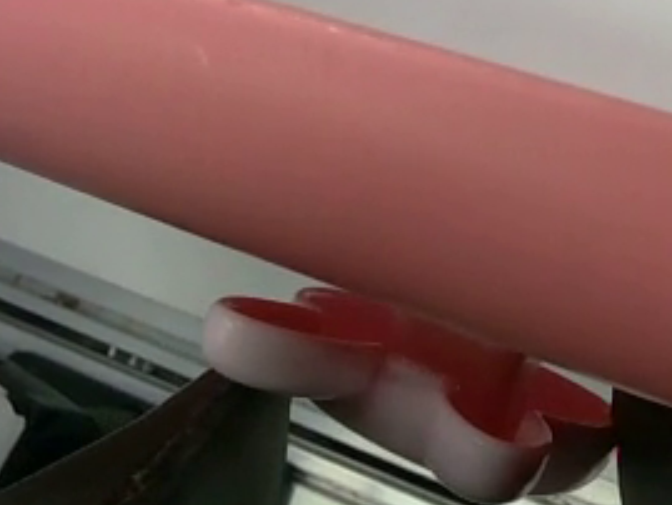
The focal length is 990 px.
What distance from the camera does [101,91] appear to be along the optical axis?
101mm

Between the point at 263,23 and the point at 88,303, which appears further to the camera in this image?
the point at 88,303

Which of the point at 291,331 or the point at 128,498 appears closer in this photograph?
the point at 128,498

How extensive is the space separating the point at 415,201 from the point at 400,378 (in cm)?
3.9

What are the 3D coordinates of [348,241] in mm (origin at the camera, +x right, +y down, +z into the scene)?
(1, -1, 98)

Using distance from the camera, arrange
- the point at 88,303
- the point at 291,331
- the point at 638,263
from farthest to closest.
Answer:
1. the point at 88,303
2. the point at 291,331
3. the point at 638,263

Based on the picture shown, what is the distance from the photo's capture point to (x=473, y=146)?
9.0cm

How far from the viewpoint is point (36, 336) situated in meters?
0.611

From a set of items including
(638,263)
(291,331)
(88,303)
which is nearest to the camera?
(638,263)

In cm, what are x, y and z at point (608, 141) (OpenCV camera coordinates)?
(2.5, -1.0, 8.7)

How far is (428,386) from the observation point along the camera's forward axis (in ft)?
0.406

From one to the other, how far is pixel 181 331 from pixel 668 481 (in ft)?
1.605

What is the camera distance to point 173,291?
580 millimetres

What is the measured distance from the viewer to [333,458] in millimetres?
531

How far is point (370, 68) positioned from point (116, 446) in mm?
46

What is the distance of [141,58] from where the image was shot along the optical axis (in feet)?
0.326

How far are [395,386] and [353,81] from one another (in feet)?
0.153

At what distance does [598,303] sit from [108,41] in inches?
2.12

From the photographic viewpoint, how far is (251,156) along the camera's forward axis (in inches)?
3.84

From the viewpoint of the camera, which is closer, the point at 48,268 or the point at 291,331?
the point at 291,331

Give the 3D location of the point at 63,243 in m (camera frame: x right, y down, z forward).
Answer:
(-0.161, -0.006, 0.624)

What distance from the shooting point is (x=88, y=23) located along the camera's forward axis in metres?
0.101

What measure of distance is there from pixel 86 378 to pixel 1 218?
0.177 metres
